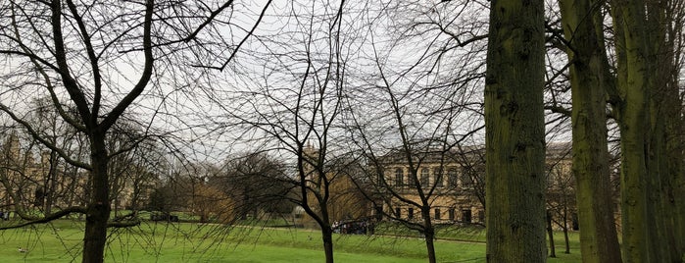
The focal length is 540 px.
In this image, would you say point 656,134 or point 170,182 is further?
point 656,134

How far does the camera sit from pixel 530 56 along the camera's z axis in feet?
8.50

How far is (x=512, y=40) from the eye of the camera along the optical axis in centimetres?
261

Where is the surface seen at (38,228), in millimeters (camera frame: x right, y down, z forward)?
(-4434, 1409, 7910)

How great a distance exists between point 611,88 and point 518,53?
242 inches

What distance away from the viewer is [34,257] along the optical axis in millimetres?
27359

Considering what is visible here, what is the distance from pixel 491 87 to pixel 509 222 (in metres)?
0.66

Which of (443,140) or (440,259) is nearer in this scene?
(443,140)

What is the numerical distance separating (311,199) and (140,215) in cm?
302

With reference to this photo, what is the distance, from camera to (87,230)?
5121 millimetres

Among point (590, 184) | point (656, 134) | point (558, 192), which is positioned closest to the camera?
point (590, 184)

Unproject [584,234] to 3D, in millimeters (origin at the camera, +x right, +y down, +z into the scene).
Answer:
(2554, 1081, 5719)

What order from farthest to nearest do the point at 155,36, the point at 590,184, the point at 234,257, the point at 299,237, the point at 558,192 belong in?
the point at 299,237 → the point at 234,257 → the point at 558,192 → the point at 590,184 → the point at 155,36

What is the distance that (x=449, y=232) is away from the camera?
492 inches

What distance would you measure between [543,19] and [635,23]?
19.6 feet

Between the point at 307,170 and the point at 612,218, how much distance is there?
4.29 m

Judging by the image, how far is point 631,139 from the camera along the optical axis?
7371 mm

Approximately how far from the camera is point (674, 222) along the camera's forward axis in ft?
49.4

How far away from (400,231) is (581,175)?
530cm

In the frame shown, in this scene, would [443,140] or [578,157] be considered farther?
[443,140]

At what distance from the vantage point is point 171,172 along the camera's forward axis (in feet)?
20.5

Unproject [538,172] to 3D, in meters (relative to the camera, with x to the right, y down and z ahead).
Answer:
(0.90, 0.19, 2.48)

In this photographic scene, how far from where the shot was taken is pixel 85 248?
5027mm
